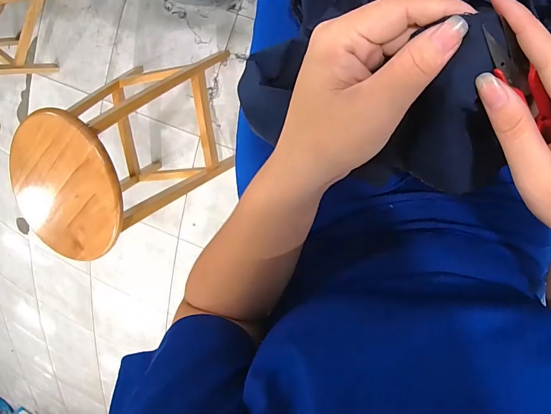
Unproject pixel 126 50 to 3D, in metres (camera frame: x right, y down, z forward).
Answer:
(-0.497, -0.476, 1.093)

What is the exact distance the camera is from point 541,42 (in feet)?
0.434

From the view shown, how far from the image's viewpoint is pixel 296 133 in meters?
0.195

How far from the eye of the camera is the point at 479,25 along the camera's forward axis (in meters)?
0.144

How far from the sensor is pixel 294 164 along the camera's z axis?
20.1 centimetres

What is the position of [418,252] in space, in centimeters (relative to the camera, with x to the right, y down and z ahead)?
(12.5, 4.2, 32.2)

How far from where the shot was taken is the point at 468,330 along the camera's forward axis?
213mm

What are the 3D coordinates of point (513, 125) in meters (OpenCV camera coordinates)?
(0.112, -0.039, 0.155)

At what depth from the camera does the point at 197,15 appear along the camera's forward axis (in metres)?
0.992

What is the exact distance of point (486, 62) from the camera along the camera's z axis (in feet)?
0.504

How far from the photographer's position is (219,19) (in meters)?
0.982

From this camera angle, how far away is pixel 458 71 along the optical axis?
0.161m
